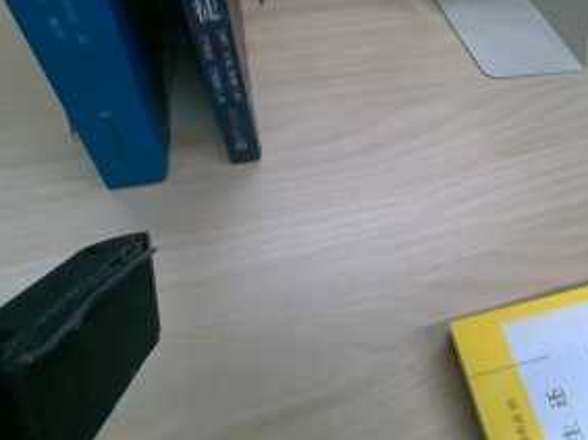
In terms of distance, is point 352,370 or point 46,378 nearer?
point 46,378

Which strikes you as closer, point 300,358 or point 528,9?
point 300,358

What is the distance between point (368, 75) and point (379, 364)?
181mm

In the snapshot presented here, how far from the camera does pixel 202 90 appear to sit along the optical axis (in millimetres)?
264

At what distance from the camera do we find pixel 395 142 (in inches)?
10.11

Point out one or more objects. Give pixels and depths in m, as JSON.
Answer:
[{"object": "blue book", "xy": [92, 71], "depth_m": 0.169}, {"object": "yellow book", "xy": [564, 393], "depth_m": 0.160}, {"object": "dark book", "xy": [221, 71], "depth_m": 0.187}]

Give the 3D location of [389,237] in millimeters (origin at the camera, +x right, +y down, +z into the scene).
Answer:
(48, 9, 223)

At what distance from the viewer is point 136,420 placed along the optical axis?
0.568ft

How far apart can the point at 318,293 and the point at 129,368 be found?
12.9 centimetres

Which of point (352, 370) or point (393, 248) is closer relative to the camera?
point (352, 370)

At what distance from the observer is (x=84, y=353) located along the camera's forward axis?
0.225 ft

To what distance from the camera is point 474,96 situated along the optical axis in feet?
0.93

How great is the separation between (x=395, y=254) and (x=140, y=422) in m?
0.13

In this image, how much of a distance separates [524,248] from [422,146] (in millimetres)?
80

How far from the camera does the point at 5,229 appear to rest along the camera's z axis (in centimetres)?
21.1

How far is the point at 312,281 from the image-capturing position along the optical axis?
0.681 ft

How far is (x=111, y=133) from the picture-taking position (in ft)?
0.64

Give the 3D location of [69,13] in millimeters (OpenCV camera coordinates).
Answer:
(-70, -65, 149)
